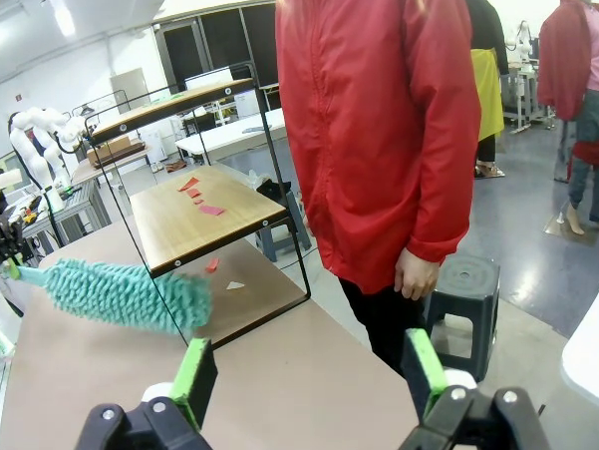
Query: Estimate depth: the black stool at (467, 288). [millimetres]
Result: 1074 mm
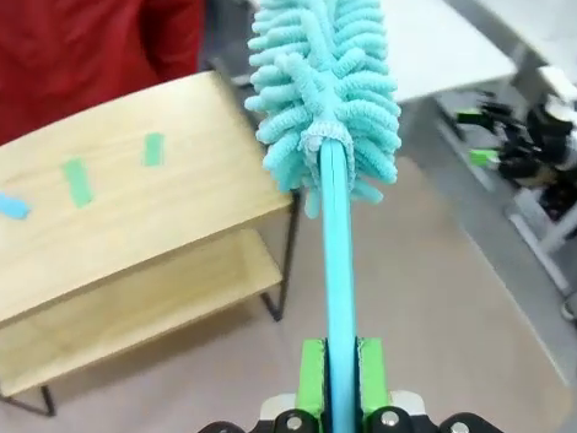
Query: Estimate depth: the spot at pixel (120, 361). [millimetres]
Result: 638 mm
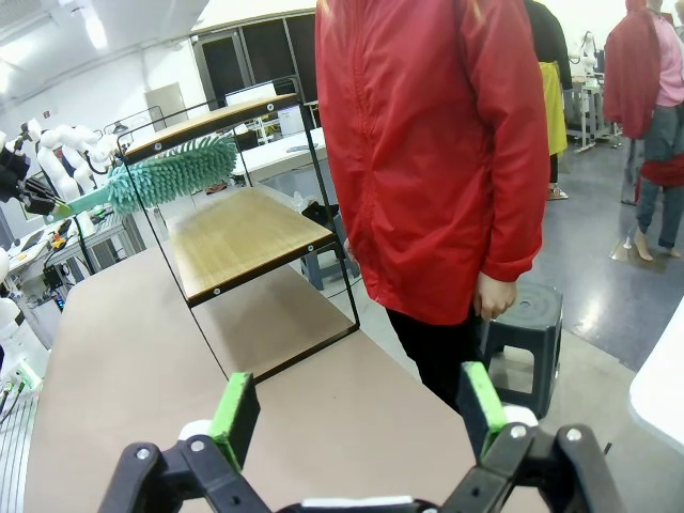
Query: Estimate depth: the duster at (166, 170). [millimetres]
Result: 689 mm
